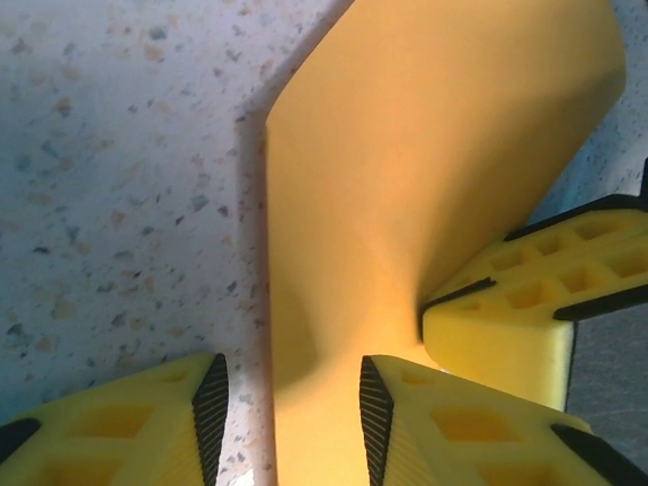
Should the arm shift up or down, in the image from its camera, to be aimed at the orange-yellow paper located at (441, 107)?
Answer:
up
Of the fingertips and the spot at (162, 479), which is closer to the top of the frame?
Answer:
the fingertips
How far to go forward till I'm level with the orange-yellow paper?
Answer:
approx. 5.2 centimetres
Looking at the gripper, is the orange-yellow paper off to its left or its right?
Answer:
right
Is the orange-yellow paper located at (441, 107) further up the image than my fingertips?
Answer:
yes
